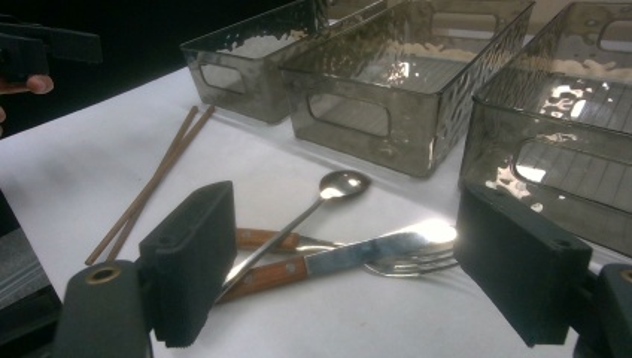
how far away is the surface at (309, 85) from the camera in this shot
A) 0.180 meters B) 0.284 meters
B)
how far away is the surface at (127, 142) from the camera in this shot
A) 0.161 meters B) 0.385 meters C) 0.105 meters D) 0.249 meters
B)
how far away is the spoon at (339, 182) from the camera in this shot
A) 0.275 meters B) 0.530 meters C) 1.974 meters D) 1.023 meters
A)
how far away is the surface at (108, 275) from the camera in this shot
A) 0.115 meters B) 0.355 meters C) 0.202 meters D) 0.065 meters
D)
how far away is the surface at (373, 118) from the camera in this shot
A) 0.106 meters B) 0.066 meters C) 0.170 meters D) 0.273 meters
D)
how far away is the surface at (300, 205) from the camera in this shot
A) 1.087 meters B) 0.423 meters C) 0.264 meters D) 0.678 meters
C)
